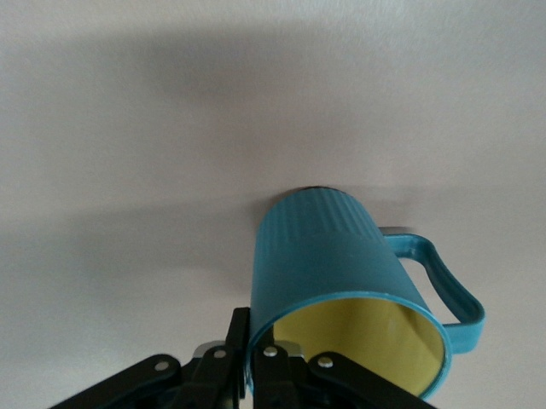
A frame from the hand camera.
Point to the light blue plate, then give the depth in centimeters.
I don't see a light blue plate.

